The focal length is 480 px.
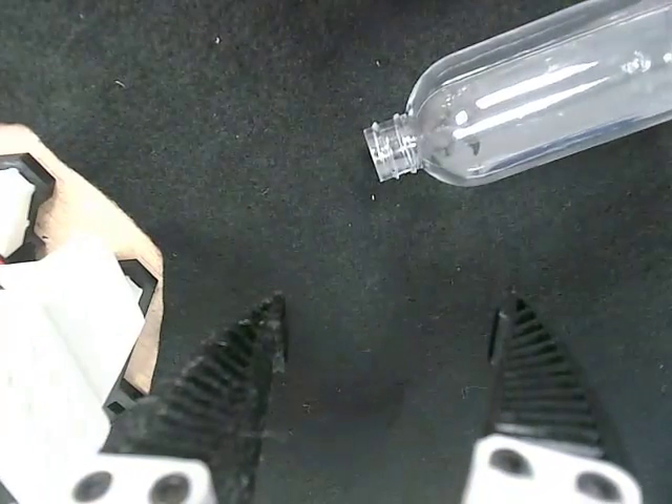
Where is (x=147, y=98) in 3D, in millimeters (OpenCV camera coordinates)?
(-64, -52, 168)

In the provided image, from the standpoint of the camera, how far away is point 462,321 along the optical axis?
21.6 centimetres

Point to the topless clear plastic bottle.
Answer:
(525,100)

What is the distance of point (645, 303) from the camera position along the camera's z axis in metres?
0.22

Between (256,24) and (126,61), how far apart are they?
0.05 m

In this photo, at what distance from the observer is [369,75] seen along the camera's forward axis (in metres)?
0.17

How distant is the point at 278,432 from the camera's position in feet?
0.79

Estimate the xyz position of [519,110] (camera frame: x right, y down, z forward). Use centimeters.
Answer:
(5.6, -4.0, 14.0)

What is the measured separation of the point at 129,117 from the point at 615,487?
172 mm

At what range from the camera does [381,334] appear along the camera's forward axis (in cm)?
21.7

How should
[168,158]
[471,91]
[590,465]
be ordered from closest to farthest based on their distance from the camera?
[590,465], [471,91], [168,158]

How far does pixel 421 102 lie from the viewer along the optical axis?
14.9 cm

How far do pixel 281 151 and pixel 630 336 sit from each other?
7.19 inches

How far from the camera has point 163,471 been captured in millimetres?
75

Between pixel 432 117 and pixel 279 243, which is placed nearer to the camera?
pixel 432 117

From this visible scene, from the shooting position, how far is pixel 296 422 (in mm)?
238

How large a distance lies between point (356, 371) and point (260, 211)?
91 mm

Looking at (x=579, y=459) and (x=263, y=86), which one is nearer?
(x=579, y=459)
